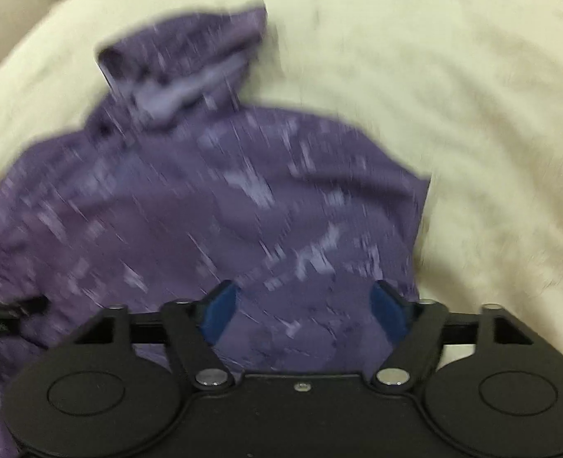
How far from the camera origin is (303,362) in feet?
0.47

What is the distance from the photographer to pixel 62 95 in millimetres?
332

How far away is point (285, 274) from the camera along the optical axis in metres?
0.17

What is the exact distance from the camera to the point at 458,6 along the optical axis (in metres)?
0.31

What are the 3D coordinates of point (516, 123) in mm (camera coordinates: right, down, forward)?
(198, -89, 193)

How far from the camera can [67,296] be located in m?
0.18

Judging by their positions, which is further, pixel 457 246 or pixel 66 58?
pixel 66 58

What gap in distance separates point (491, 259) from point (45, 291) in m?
0.33

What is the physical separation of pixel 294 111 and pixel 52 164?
9.52 inches

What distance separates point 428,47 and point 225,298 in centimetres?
32.2

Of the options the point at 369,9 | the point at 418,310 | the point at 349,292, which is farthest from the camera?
the point at 369,9

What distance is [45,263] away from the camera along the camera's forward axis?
0.20 m

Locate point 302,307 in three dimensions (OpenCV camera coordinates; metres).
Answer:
(0.011, 0.042, 0.161)

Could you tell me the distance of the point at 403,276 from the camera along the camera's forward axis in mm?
162

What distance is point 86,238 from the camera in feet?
0.66

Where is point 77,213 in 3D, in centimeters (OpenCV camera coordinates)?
(-16.7, -1.2, 21.0)

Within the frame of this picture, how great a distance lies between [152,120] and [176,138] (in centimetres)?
4.6

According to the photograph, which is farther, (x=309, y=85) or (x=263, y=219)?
(x=309, y=85)

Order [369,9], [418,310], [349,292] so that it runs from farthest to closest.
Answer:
[369,9]
[349,292]
[418,310]

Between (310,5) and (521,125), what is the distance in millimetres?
328

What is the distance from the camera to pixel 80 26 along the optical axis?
47.6cm

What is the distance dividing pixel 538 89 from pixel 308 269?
11.28 inches
